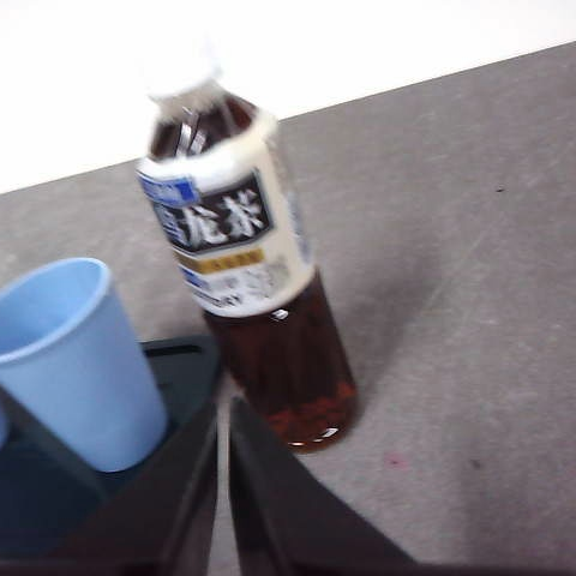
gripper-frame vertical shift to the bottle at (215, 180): 1.5in up
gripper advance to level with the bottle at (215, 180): 3.2in
